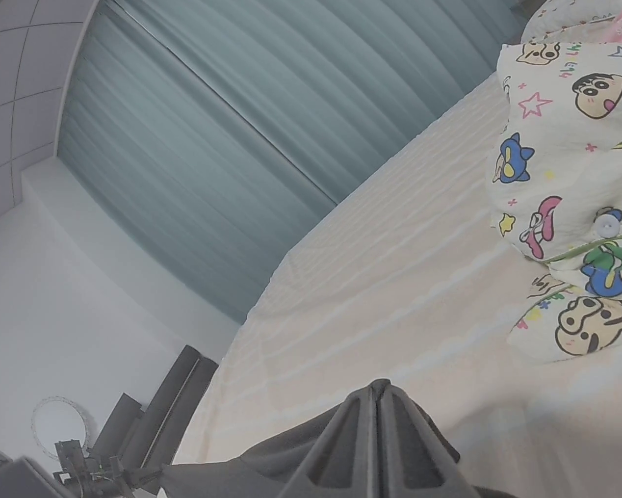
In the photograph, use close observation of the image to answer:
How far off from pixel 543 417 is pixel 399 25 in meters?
1.557

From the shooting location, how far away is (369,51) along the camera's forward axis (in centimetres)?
110.3

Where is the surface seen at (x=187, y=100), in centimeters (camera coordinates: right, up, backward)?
(-82.8, 93.4, -147.7)

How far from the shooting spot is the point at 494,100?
0.514m

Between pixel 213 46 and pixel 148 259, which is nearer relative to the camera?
pixel 213 46

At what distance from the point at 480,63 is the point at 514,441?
156.5 cm

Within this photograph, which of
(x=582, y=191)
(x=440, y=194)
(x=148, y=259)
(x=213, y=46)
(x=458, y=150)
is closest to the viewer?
(x=582, y=191)

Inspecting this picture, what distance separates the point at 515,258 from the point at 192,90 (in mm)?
1871

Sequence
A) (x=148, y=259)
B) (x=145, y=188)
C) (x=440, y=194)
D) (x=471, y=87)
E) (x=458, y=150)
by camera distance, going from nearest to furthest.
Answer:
(x=440, y=194), (x=458, y=150), (x=471, y=87), (x=145, y=188), (x=148, y=259)

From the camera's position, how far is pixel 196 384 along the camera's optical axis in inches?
73.10

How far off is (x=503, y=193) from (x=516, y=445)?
191 mm

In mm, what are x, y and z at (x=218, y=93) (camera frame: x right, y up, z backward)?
(-598, 932, -1418)

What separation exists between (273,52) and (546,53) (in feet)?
4.900

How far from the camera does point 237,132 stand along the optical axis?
59.90 inches

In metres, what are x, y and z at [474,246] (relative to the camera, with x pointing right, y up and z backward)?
(0.176, 0.004, -0.238)

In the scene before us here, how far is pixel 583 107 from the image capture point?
0.094 m

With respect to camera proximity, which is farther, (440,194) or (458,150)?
(458,150)

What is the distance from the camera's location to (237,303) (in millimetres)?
2342

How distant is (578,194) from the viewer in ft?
0.305

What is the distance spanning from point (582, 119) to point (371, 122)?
1.335 meters

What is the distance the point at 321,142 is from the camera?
1.414 meters

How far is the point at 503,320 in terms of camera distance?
15.4 centimetres

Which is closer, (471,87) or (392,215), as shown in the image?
(392,215)
